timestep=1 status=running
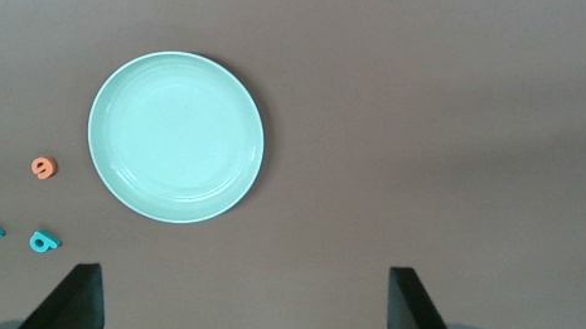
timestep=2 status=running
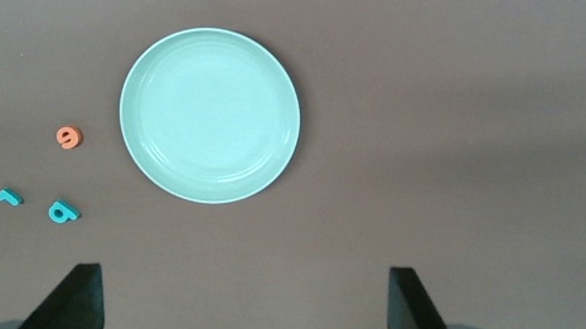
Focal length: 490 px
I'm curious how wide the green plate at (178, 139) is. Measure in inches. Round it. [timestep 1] 8
